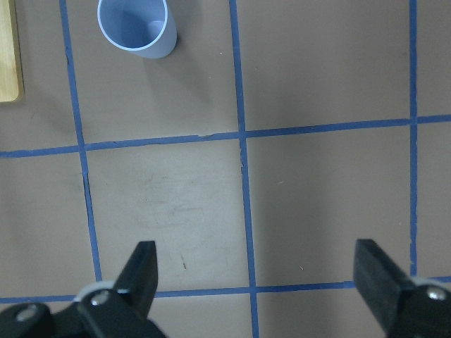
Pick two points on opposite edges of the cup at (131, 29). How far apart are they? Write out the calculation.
Real size ≈ 8.8 cm
Edges: (101, 29), (175, 29)
Apparent size = 175 − 101 = 74 px
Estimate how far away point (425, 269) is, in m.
0.488
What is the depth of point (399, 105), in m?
0.458
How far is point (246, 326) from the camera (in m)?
0.514
